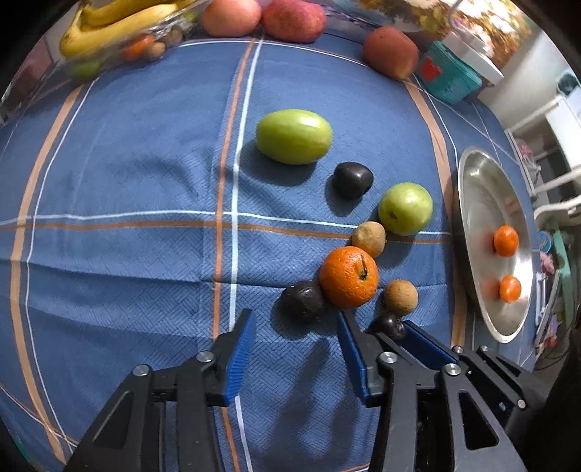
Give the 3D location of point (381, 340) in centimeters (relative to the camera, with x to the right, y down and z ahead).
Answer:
(4.0, 3.9, 9.2)

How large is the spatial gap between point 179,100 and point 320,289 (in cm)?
18.5

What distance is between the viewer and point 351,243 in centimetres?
15.0

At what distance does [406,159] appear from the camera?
173 millimetres

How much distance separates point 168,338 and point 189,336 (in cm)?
1.4

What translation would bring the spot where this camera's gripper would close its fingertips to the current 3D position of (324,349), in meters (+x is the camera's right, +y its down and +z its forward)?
(0.020, 0.025, 0.003)

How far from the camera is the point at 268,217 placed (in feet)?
0.45

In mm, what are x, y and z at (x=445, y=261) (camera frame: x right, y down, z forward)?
(136, 6, 167)

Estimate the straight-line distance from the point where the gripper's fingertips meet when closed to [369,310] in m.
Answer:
0.05

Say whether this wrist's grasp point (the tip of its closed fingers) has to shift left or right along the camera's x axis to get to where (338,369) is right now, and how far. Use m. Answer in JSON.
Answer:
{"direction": "right", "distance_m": 0.030}

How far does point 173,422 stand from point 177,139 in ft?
0.65

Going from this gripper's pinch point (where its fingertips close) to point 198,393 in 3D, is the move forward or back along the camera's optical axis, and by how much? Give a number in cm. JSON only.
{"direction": "back", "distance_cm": 7.4}

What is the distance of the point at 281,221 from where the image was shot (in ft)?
0.46

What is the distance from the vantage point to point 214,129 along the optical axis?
0.452 ft

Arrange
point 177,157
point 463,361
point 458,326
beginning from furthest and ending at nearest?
point 458,326 > point 177,157 > point 463,361

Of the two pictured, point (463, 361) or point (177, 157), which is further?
point (177, 157)

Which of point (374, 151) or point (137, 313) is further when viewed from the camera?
point (374, 151)

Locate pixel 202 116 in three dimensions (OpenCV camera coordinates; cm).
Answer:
(-7.0, -10.7, 13.7)

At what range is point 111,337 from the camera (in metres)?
0.10

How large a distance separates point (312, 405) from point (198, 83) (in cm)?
27.0

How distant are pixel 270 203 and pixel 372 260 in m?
0.07

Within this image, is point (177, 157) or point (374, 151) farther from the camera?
point (374, 151)

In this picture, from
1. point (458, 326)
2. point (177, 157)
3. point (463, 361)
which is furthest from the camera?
point (458, 326)

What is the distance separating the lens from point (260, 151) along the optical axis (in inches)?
5.63

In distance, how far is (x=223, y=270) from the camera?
0.415 feet

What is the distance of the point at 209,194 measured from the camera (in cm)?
13.1

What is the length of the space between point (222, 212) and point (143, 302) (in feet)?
0.25
